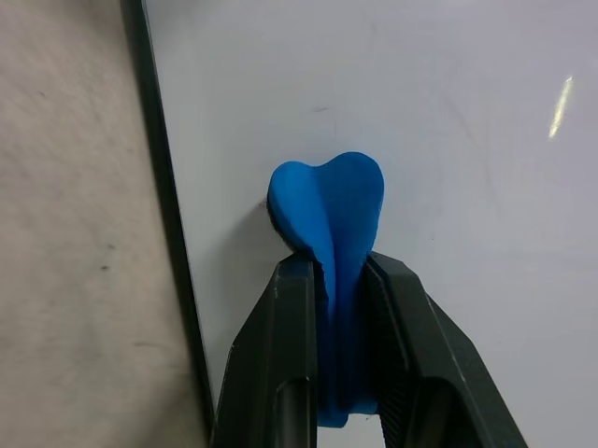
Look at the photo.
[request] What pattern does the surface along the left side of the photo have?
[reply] mottled with darker spots
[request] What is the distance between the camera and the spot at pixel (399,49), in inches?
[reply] 4.4
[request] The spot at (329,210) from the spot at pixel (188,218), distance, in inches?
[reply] 1.8
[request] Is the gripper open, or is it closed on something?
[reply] The gripper is closed on a blue object.
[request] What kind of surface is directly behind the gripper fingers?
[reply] There is a smooth, slightly shiny white surface behind them.
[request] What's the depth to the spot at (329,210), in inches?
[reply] 3.9
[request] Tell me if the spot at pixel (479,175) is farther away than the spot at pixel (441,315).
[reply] Yes.
